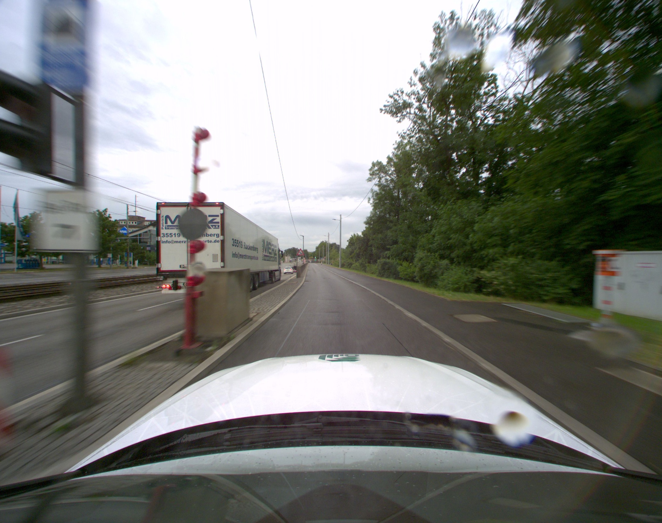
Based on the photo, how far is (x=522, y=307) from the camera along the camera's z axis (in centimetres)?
704

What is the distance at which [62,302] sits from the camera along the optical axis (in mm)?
10414

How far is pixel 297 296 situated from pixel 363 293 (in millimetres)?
3226

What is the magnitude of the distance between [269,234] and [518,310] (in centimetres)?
1646

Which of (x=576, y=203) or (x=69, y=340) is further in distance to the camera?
(x=576, y=203)

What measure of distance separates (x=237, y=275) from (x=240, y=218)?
757 cm

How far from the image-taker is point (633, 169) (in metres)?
5.74

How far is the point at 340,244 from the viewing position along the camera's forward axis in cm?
5149

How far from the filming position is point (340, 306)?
28.1 feet

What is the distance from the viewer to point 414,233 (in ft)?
84.7

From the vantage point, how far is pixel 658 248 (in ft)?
21.6

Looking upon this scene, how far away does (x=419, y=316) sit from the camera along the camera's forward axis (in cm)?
665

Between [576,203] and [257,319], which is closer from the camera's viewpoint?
[257,319]

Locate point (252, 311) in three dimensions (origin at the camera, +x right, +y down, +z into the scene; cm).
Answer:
(-254, 155, 754)

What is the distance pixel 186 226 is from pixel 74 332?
15.1 feet

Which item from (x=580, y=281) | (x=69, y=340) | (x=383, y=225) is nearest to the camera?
(x=69, y=340)

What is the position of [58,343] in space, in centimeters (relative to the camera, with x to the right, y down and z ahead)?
(-585, 173, 522)

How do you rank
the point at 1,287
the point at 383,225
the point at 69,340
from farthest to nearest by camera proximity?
1. the point at 383,225
2. the point at 1,287
3. the point at 69,340

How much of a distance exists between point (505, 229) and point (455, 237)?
282 centimetres

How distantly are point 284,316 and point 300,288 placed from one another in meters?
7.20

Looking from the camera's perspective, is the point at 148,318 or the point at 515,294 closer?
the point at 148,318

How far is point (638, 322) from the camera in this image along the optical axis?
5.41 m

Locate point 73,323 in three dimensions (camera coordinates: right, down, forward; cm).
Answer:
(-753, 181, 711)
